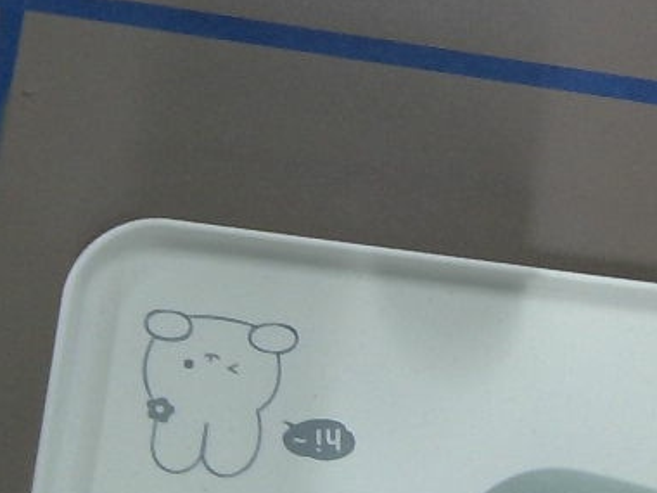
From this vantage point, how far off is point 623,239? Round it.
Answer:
~33 cm
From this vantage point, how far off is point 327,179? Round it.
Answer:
~33 cm
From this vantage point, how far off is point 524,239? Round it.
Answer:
~33 cm
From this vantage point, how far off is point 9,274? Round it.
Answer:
~33 cm
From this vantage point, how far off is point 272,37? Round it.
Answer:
~33 cm
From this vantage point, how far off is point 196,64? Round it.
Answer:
~33 cm
